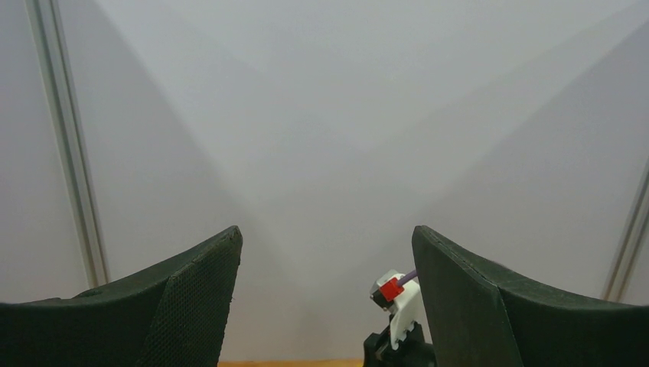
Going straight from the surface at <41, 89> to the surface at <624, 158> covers 1166 mm.
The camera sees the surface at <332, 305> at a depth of 782 mm.
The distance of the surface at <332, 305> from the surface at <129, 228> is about 479 mm.
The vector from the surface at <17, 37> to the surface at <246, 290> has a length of 621 mm.
